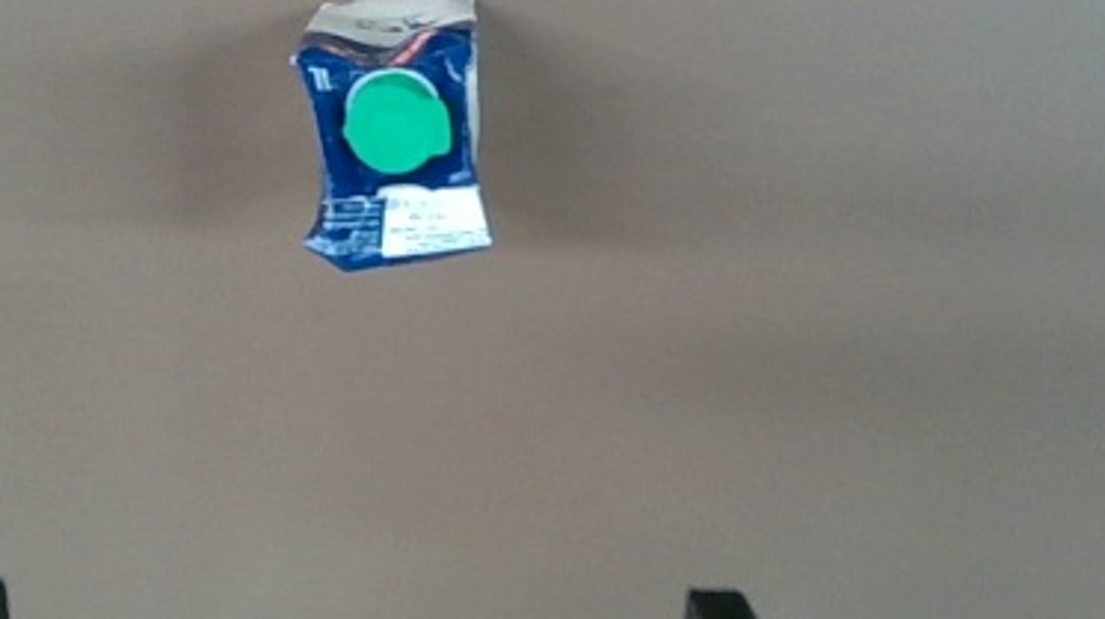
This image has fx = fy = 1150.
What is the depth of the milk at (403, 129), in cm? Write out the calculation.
Physical size ≈ 5.3 cm
Endpoints: (319, 135), (479, 125)
Apparent size = sqrt((479 - 319)^2 + (135 - 125)^2) = 160 px
Depth = focal length * physical size / apparent size = 1150 * 5.3 / 160 = 38.1 cm
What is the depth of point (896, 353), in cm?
60.3
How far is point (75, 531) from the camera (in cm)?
63.1
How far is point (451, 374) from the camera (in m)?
0.606
